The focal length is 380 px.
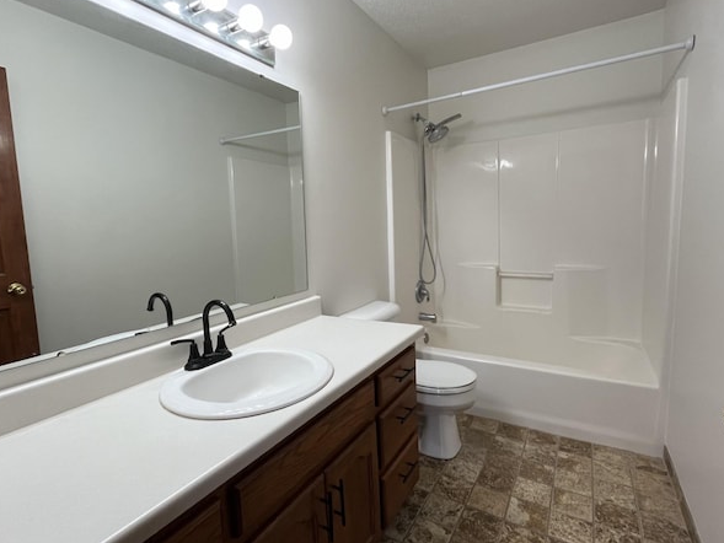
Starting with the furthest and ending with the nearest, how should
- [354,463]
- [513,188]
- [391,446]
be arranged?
[513,188], [391,446], [354,463]

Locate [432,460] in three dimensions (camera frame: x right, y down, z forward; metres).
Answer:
(0.35, 0.95, 1.94)

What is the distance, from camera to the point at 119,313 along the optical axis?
108 cm

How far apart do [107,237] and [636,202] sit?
280 centimetres

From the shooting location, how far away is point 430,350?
7.87 feet

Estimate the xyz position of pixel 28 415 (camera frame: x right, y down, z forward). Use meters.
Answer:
(-0.76, 0.33, 0.86)

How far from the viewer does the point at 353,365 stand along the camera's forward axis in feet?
3.82

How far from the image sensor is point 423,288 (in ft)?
9.57

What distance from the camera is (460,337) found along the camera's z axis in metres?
2.98

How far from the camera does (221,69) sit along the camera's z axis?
140cm

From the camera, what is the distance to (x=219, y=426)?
0.82 meters

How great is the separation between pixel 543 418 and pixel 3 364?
7.59ft

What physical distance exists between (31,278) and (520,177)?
8.92ft

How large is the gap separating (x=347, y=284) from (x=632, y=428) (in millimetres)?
1614

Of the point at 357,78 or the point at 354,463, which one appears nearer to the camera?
the point at 354,463

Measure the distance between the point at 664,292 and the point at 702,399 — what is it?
0.72 metres

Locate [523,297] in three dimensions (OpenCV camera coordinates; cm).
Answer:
(117, 19, 282)

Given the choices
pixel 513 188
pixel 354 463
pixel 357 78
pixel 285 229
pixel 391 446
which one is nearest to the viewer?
pixel 354 463

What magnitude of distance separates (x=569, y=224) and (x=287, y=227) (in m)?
1.95

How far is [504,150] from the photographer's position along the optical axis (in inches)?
108

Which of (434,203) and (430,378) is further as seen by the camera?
(434,203)

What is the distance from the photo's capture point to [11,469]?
2.30ft

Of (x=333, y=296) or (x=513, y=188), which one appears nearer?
(x=333, y=296)
